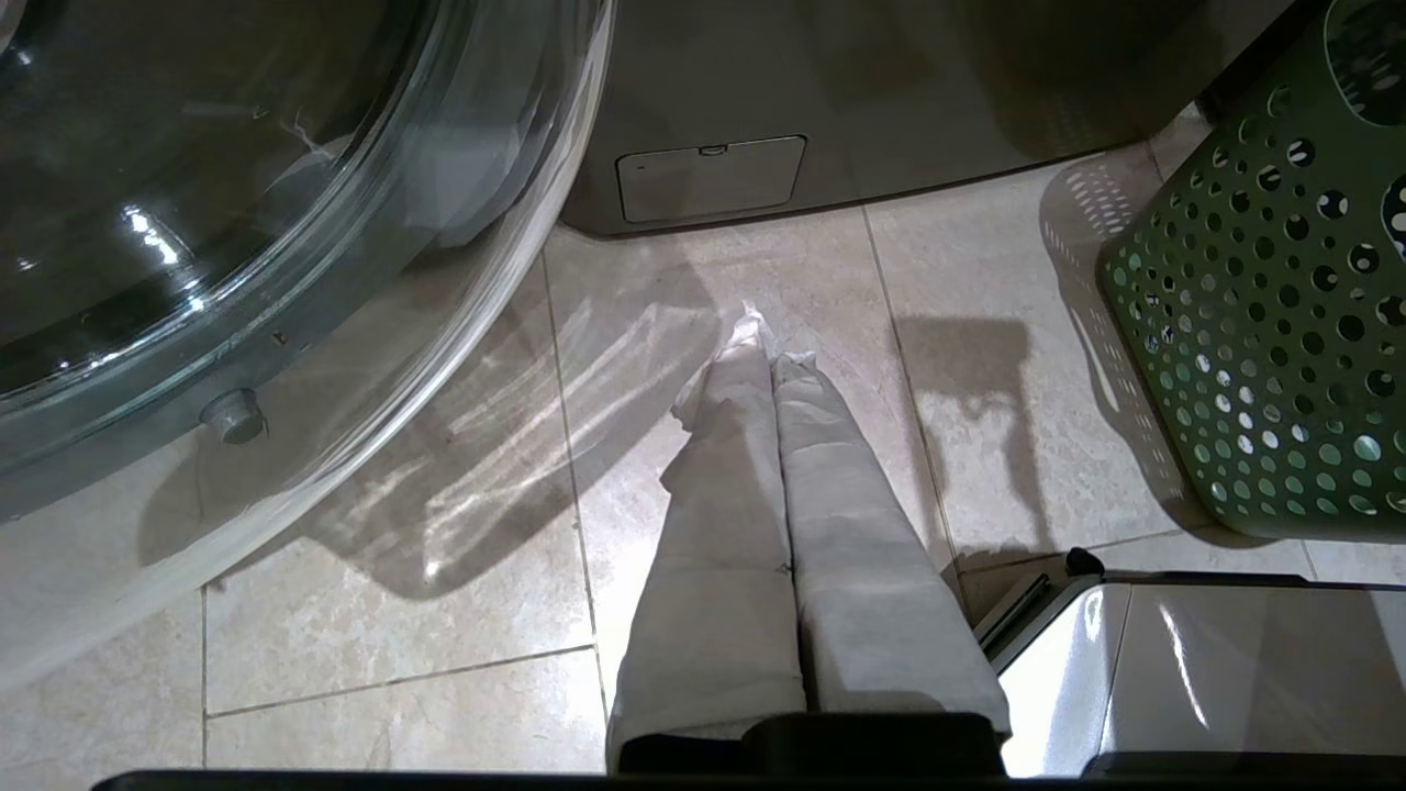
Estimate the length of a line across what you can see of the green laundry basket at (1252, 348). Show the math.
Physical span ≈ 36.1 cm
Opposite edges: (1252, 91), (1252, 533)
Span in pixels = 533 - 91 = 442 px
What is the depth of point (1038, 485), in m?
0.681
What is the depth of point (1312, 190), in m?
0.470
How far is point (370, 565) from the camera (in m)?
0.643
